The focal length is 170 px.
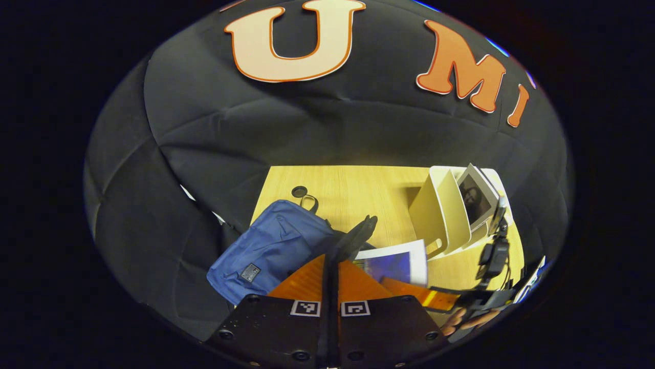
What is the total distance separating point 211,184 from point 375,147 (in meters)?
0.681

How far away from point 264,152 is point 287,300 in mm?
566

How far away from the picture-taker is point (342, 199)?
547 mm

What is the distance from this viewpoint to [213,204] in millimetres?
655

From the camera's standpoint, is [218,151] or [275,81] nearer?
[275,81]

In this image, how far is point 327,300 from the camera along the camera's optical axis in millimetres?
73

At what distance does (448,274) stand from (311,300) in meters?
0.500

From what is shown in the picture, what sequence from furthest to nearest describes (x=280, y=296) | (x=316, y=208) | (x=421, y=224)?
(x=316, y=208) → (x=421, y=224) → (x=280, y=296)

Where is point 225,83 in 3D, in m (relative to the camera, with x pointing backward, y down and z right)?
(-0.281, -0.313, -0.263)

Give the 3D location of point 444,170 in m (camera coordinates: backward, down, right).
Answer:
(-0.383, -0.060, 0.345)

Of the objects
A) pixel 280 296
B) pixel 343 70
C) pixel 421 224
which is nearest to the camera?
pixel 280 296

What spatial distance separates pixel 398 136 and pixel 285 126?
361 mm

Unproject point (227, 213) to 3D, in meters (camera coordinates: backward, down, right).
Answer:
(-0.729, 0.143, -0.508)

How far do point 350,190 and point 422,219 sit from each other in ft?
0.884

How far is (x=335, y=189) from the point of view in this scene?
22.59 inches

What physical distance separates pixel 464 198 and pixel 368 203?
12.56 inches

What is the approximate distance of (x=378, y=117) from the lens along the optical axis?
0.416 m

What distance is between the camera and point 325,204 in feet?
1.748

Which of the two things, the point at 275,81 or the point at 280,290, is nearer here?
the point at 280,290

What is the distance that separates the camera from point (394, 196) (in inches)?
21.55

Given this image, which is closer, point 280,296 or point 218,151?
point 280,296

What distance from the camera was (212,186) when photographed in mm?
583

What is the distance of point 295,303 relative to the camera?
6.5cm
